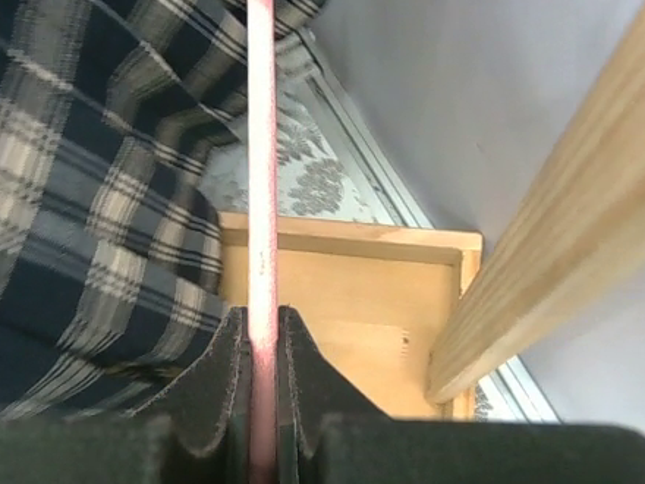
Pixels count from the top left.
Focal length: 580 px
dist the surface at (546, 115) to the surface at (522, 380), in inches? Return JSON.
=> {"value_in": 11.1}
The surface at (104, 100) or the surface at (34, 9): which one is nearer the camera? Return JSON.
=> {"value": "surface at (34, 9)"}
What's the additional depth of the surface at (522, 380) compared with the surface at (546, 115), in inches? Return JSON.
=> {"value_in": 7.9}
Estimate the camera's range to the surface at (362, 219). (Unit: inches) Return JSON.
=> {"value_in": 22.5}
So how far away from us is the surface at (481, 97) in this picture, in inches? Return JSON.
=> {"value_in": 15.0}
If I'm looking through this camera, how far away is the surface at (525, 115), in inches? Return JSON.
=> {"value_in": 13.6}
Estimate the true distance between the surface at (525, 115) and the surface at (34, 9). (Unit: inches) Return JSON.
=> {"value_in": 10.4}
